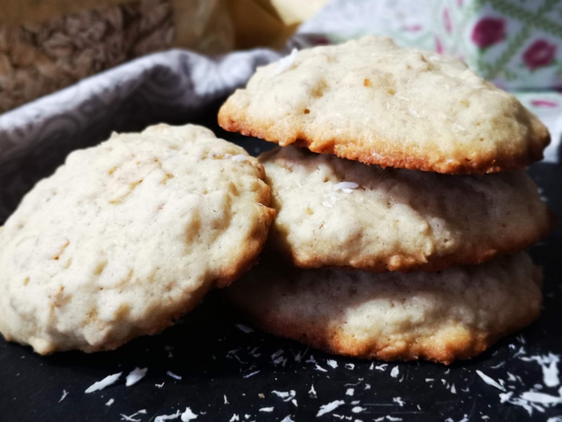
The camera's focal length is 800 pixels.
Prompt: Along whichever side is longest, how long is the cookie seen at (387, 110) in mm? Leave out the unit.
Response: 65

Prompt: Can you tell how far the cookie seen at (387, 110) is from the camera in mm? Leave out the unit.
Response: 162

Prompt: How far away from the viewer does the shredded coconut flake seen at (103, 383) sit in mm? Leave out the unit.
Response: 163

